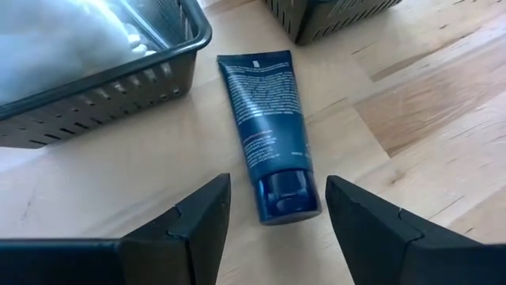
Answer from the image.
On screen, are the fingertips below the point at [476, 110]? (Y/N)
Y.

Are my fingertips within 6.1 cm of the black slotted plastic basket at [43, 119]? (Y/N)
N.

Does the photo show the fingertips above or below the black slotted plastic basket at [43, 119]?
Below.

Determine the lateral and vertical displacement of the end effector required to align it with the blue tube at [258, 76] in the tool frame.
0.3 in left, 1.7 in up.

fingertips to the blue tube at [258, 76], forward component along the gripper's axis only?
2.2 in.

